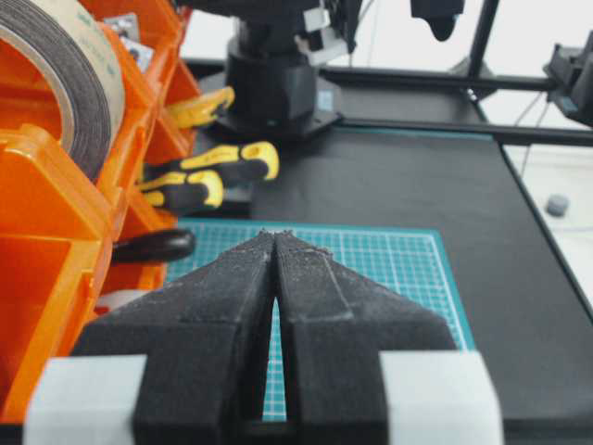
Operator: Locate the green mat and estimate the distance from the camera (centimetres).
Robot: (398, 260), 58.3 cm
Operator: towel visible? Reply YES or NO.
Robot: NO
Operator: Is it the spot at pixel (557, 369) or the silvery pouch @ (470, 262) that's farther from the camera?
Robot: silvery pouch not visible
